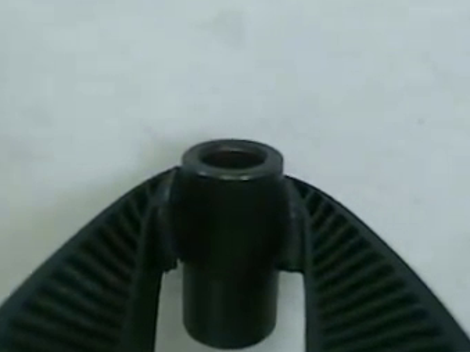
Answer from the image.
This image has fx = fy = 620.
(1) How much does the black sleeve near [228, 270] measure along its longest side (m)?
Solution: It's about 0.04 m long.
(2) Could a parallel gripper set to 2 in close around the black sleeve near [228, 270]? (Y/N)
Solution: Y
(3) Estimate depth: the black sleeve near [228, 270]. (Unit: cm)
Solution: Looks like 12 cm.
